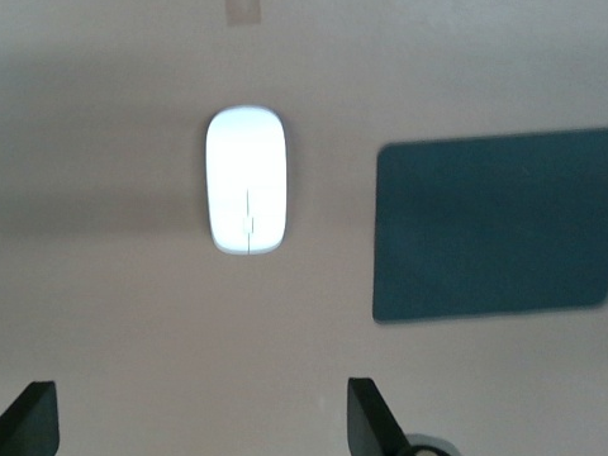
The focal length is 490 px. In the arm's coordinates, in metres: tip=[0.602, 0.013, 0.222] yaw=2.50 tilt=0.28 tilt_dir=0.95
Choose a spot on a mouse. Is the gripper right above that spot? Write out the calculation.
Mouse: pixel (246, 179)
Where the gripper would land: (218, 181)
Gap right in the image ≈ 0.020 m
Gap up in the image ≈ 0.001 m
Image right, in the arm's axes = (cos(yaw), sin(yaw)) = (cos(2.50), sin(2.50)) = (-0.801, 0.598)
Image up, in the arm's axes = (-sin(yaw), cos(yaw)) = (-0.598, -0.801)
Move = gap right * image right + gap up * image up = 0.020 * (-0.801, 0.598) + 0.001 * (-0.598, -0.801) = (-0.017, 0.011) m
Goal = tip + move = (0.602, 0.013) + (-0.017, 0.011) = (0.585, 0.024) m
Distance to move = sqrt((-0.017)^2 + 0.011^2) = 0.02025 m
Lined up (within 0.02 m)? 0.02025 >= 0.02, so no
